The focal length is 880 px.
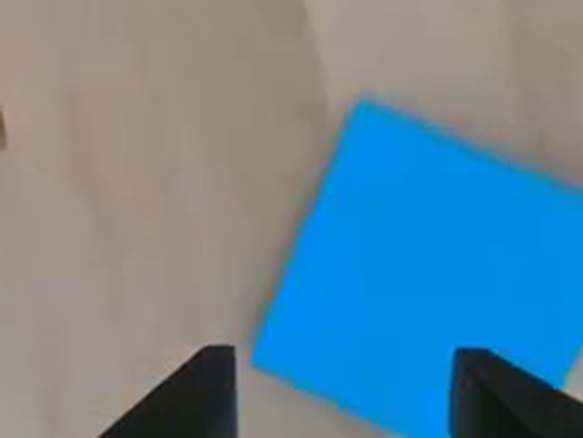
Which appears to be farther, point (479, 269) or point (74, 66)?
point (74, 66)

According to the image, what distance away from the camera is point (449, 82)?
22.2 cm

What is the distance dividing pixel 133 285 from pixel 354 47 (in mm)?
95

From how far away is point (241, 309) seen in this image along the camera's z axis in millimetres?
249

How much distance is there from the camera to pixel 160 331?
25.7cm

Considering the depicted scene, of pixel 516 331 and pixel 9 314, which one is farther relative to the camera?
pixel 9 314

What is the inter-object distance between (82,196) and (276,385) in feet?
0.261

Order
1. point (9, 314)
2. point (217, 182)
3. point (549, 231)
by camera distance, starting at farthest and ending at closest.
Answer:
point (9, 314)
point (217, 182)
point (549, 231)

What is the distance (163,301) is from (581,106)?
126 millimetres

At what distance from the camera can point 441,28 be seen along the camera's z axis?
0.221 metres

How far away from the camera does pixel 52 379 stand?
269 mm

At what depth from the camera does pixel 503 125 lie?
221mm

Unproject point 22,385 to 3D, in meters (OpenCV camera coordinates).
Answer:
(-0.086, 0.053, 0.273)

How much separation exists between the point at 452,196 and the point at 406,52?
0.038 m

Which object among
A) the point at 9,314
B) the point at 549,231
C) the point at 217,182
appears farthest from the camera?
the point at 9,314

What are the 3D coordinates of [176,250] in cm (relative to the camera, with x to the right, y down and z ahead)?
(-3.3, 0.9, 25.0)

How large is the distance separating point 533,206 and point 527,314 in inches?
1.09

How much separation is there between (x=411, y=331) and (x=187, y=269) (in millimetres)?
67

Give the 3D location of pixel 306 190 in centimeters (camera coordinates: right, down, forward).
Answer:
(0.4, -0.8, 23.7)

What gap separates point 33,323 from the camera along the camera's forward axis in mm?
267

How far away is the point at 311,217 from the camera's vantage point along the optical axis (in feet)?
0.764

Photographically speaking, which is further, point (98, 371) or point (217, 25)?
point (98, 371)

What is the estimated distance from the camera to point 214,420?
0.083 metres
